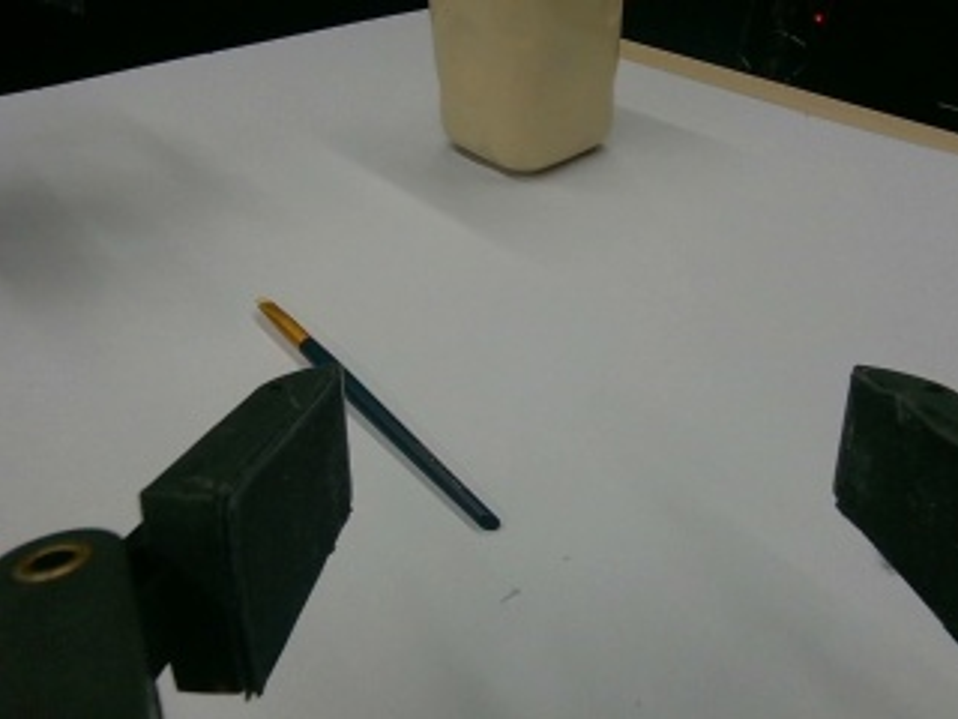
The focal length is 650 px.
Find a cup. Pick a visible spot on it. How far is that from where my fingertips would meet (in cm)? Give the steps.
Where the fingertips would meet: pixel (586, 397), depth ~ 11.2 cm
Cup: pixel (525, 76), depth ~ 32.2 cm
Ahead = object depth - fingertip depth = 32.2 - 11.2 = 21.0 cm
Right of the fingertips ~ -1.3 cm
Down from the fingertips ~ -14.6 cm
Distance = sqrt(ahead**2 + right**2 + down**2) = sqrt(21.0**2 + (-1.3)**2 + (-14.6)**2) = 25.6 cm
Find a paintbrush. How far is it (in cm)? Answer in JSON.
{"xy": [378, 411], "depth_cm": 22.2}
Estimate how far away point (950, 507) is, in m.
0.077
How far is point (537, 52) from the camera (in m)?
0.316
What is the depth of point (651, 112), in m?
0.442
